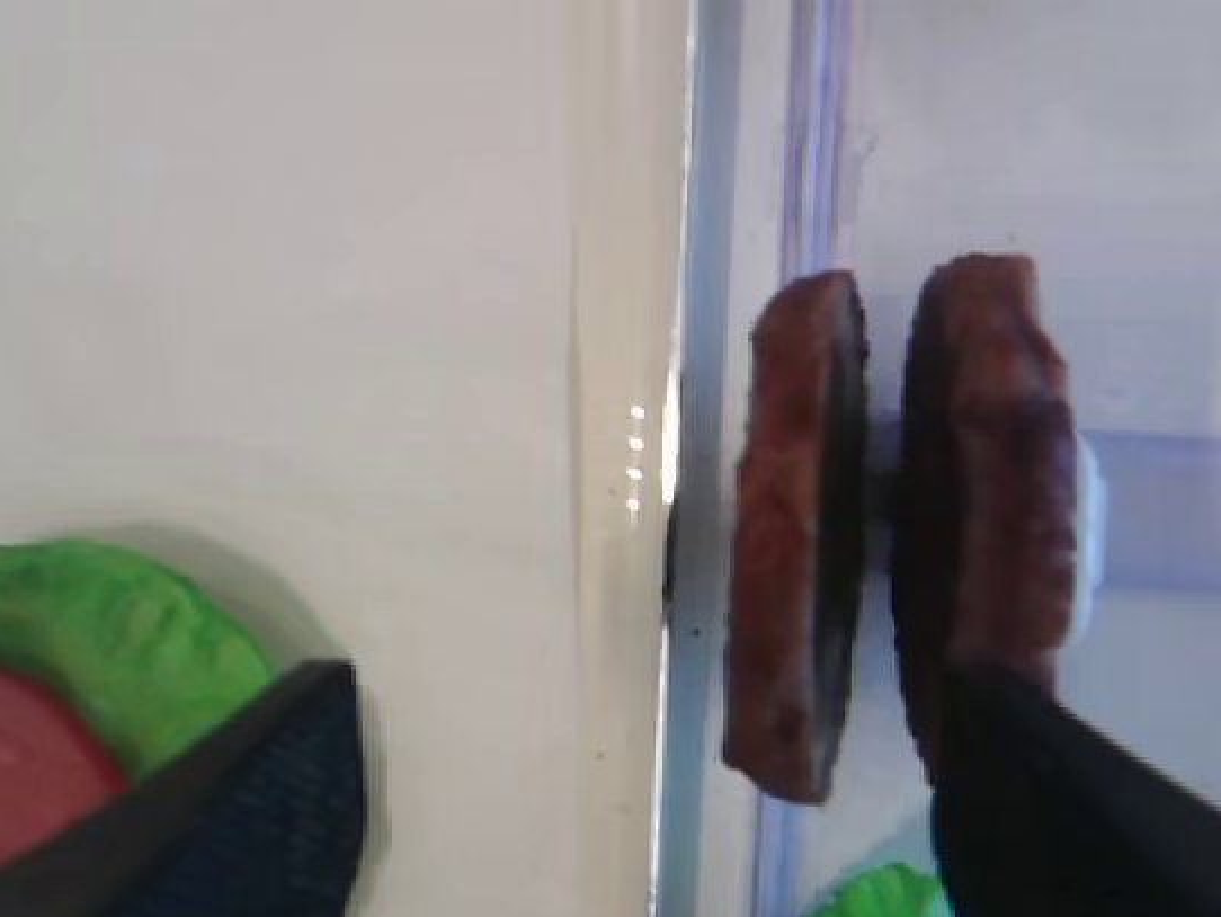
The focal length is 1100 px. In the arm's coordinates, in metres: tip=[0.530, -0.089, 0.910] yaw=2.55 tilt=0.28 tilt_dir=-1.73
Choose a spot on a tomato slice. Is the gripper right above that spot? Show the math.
Tomato slice: at (16, 767)
Spot straight below the gripper: (710, 551)
Error right in the image ≈ -0.142 m
Error up in the image ≈ -0.043 m
Image right, in the arm's axes = (cos(yaw), sin(yaw)) = (cos(2.55), sin(2.55)) = (-0.830, 0.558)
Image up, in the arm's axes = (-sin(yaw), cos(yaw)) = (-0.558, -0.830)
Move = error right * image right + error up * image up = -0.142 * (-0.830, 0.558) + (-0.043) * (-0.558, -0.830) = (0.142, -0.044) m
Goal = tip + move = (0.530, -0.089) + (0.142, -0.044) = (0.672, -0.133) m
Distance to move = sqrt(0.142^2 + (-0.044)^2) = 0.149 m
Lined up (within 0.02 m)? 0.149 >= 0.02, so no
